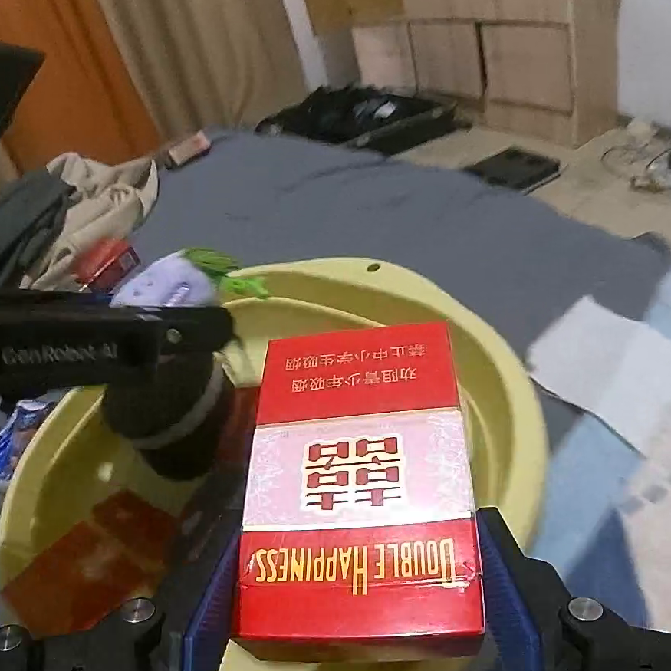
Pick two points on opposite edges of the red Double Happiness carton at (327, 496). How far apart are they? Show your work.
Real size ≈ 5.4 cm
Opposite edges: (245, 502), (472, 488)
Size in the image = √((472 - 245)² + (502 - 488)²) = 227 px
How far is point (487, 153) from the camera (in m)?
1.565
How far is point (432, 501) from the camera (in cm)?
10.8
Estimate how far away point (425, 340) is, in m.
0.138
